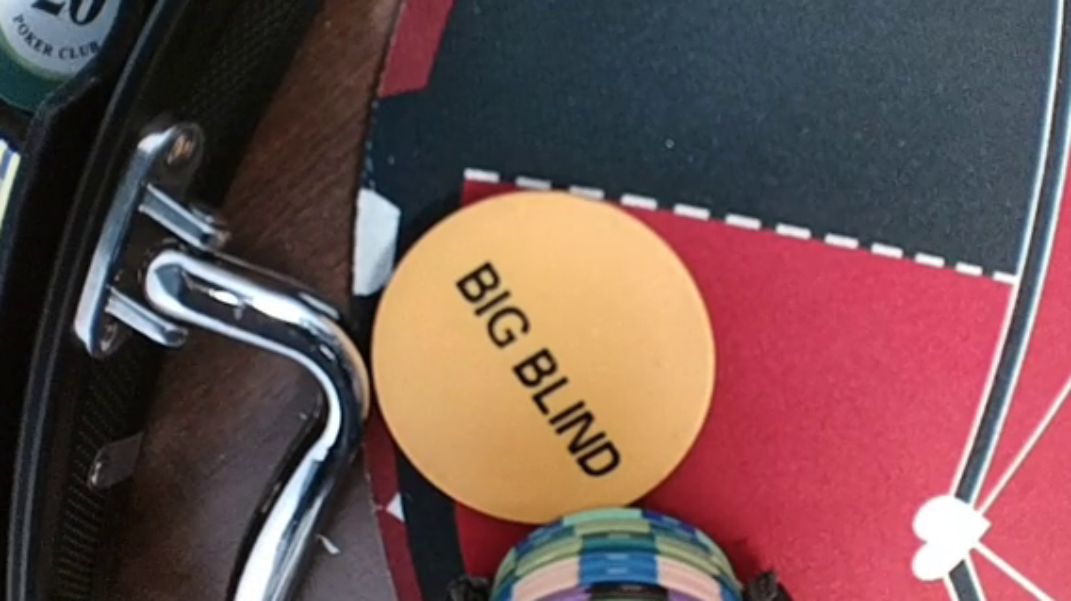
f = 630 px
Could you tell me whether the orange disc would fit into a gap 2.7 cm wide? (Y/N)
N
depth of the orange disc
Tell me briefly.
Estimated at 9 cm.
